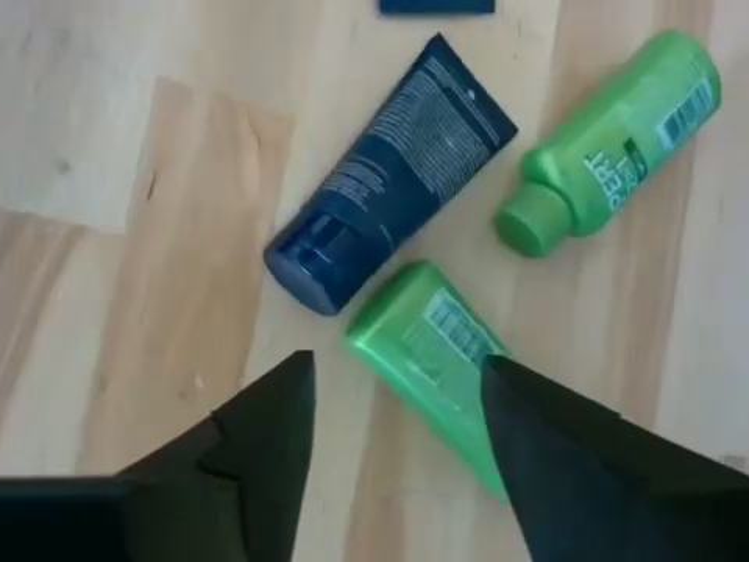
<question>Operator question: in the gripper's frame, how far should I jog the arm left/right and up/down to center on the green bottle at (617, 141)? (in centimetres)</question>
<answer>Right 7.8 cm, up 4.3 cm</answer>
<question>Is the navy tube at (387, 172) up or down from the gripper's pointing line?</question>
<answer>Up</answer>
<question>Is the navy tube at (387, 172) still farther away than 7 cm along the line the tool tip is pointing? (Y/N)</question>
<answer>N</answer>
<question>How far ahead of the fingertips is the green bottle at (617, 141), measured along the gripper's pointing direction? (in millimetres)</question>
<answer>78 mm</answer>
